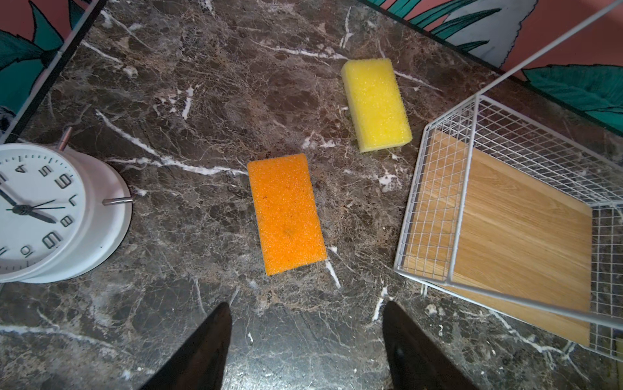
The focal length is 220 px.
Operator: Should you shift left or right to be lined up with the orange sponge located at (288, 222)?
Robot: Left
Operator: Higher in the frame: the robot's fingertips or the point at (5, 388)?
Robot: The robot's fingertips
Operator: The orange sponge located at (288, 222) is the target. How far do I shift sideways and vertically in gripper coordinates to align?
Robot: 1.9 cm to the left, 5.1 cm down
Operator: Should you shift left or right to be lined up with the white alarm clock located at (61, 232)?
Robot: Left
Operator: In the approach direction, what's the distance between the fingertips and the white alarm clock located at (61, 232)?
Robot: 8.1 cm
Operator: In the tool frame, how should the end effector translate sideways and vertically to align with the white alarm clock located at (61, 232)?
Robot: 19.9 cm to the left, 2.1 cm down
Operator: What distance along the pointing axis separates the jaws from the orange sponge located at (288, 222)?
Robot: 13.6 cm
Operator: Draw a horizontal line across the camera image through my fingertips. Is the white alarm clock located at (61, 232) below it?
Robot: No
